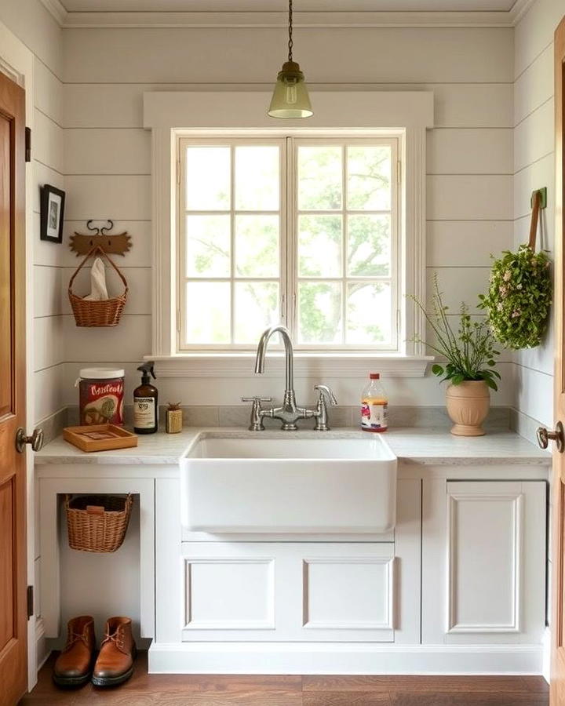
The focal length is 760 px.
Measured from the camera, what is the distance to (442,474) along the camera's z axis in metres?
2.63

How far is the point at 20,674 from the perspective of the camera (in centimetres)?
244

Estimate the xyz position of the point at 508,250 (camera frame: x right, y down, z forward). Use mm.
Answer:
(919, -417, 3105)

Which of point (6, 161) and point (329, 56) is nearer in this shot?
point (6, 161)

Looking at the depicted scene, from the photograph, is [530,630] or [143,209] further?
[143,209]

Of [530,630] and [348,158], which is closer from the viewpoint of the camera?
[530,630]

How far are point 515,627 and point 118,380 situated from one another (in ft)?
5.65

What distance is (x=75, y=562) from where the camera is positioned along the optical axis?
273cm

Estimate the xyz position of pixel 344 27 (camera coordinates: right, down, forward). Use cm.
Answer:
(25, -131, 307)

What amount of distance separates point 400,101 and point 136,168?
1098 mm

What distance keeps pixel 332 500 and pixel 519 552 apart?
69 centimetres

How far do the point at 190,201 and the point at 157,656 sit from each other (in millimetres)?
1781

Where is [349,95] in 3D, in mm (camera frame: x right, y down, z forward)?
(269, -1034, 3059)

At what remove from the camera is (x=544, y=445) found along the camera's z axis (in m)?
2.19

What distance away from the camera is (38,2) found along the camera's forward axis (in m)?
2.79

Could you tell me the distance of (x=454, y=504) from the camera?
2631mm

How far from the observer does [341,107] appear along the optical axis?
3062 millimetres

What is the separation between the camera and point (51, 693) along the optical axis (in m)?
2.52

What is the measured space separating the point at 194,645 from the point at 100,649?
34 cm

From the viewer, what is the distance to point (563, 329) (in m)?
2.14

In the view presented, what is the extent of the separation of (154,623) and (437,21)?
2.54 metres
